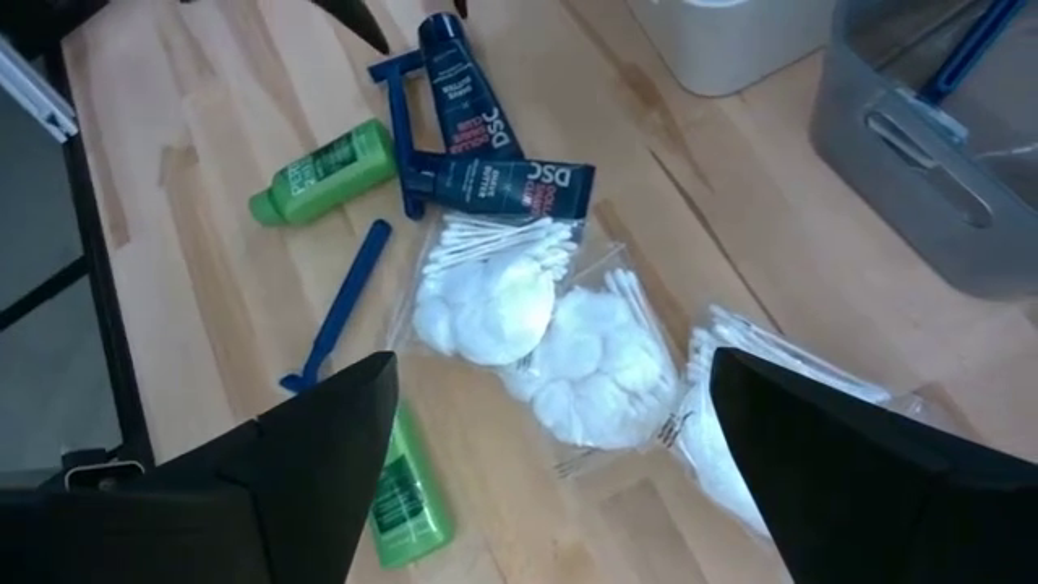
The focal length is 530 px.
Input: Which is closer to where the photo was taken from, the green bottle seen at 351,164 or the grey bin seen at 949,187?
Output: the grey bin
